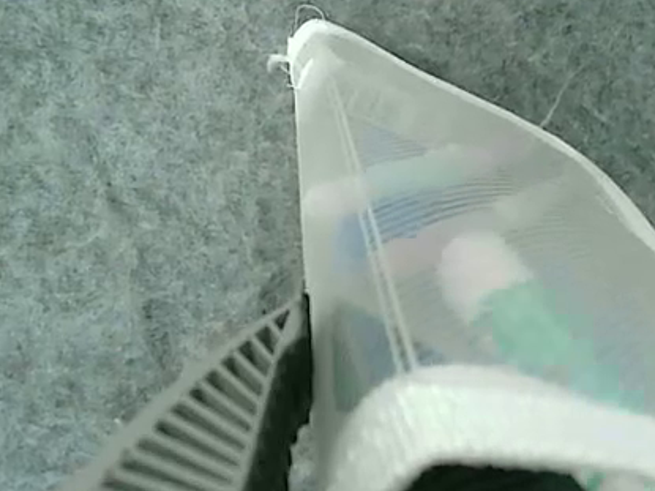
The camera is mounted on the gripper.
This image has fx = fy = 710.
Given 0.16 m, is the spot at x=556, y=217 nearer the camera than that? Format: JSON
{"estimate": false}
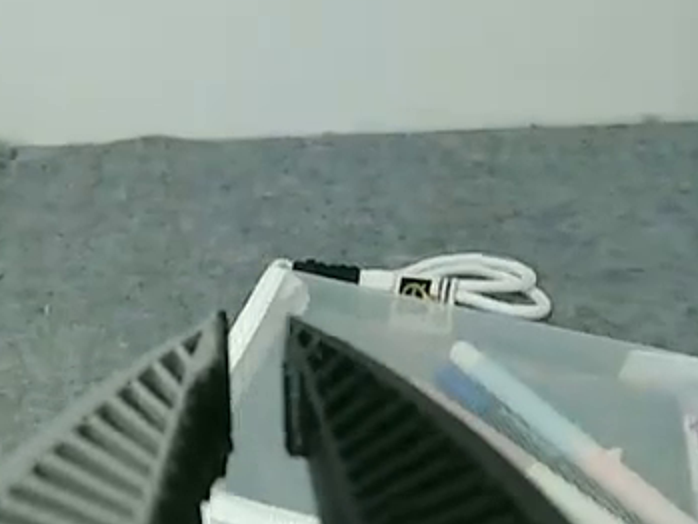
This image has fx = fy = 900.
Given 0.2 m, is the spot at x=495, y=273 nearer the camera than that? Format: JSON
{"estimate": false}
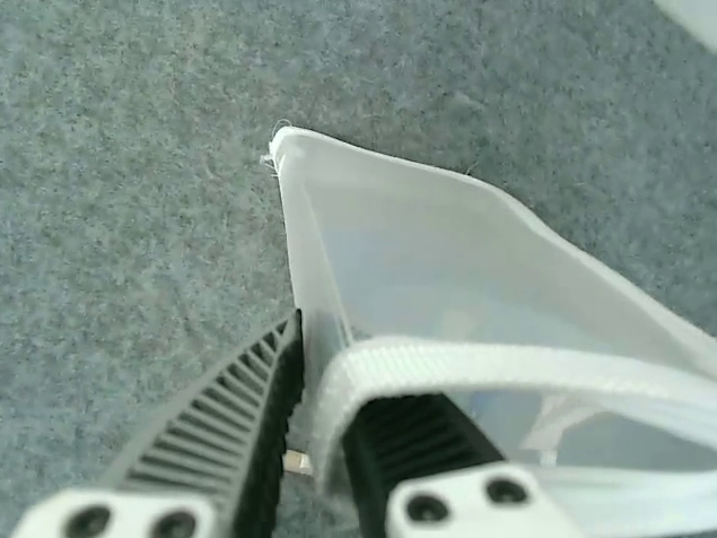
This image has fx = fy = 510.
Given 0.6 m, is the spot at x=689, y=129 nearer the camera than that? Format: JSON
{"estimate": true}
